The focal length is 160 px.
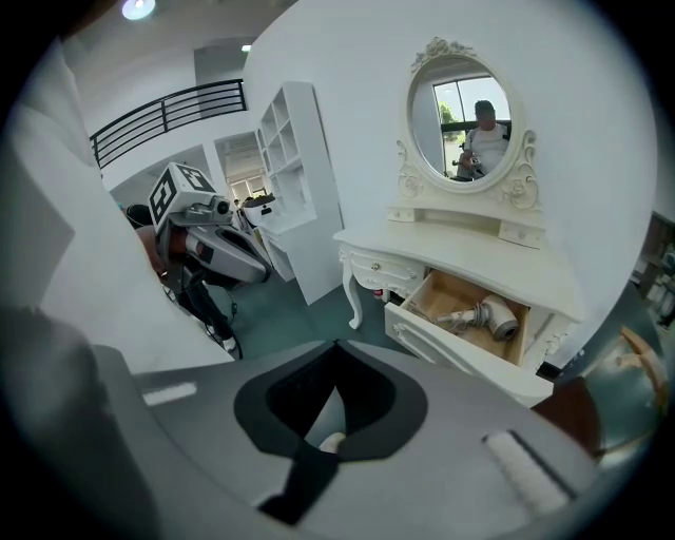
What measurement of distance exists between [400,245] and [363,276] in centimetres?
25.7

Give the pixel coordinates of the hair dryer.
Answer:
(484, 315)

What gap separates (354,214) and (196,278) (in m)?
1.278

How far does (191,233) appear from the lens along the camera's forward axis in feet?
0.455

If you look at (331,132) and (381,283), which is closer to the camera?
(381,283)

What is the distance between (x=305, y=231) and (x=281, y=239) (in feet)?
0.715

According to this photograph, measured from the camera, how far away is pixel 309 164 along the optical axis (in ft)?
3.776

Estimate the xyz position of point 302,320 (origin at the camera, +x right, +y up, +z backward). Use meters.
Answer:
(-0.329, -0.503, -1.393)

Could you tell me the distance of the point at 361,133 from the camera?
0.875 m

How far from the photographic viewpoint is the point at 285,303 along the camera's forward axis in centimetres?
165.0

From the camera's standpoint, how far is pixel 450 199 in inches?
25.03

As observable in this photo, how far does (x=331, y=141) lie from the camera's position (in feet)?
3.684

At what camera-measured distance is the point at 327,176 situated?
1272 mm

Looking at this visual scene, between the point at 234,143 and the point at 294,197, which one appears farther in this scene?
the point at 234,143

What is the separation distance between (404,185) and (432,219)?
248mm

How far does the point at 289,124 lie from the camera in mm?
1030

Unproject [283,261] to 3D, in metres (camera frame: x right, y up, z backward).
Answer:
(-0.687, 0.051, -1.930)

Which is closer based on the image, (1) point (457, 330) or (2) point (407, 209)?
(1) point (457, 330)
